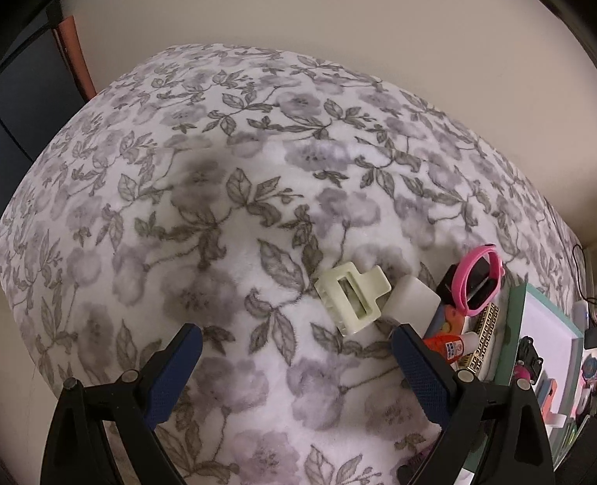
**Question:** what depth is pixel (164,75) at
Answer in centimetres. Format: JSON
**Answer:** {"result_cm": 35}

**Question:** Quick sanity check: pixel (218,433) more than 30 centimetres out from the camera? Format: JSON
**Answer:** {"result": false}

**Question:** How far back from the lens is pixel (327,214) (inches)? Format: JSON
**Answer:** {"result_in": 9}

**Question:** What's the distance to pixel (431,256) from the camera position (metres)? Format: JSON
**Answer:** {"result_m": 0.22}

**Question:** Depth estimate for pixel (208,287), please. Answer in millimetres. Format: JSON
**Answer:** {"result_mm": 194}

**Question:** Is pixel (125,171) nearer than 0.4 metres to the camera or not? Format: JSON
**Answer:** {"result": true}

